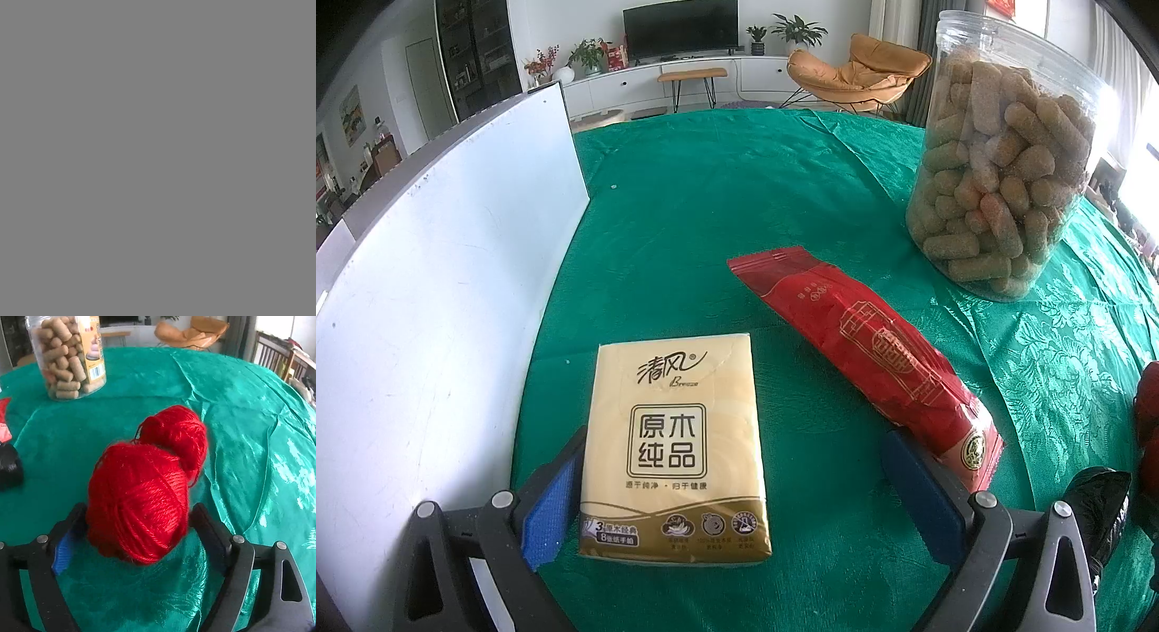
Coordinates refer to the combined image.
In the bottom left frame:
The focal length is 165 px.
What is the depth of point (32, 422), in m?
0.186
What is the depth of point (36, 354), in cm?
16.1
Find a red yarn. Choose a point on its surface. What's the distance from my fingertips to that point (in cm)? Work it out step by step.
Where the fingertips would meet: pixel (139, 507), depth ≈ 12.9 cm
Red yarn: pixel (140, 499), depth ≈ 7.6 cm
Ahead = object depth - fingertip depth = 7.6 - 12.9 = -5.3 cm
Right of the fingertips ≈ 0.0 cm
Down from the fingertips ≈ -1.9 cm
Distance = sqrt(ahead^2 + right^2 + down^2) = sqrt((-5.3)^2 + 0.0^2 + (-1.9)^2) = 5.6 cm
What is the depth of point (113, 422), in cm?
17.6
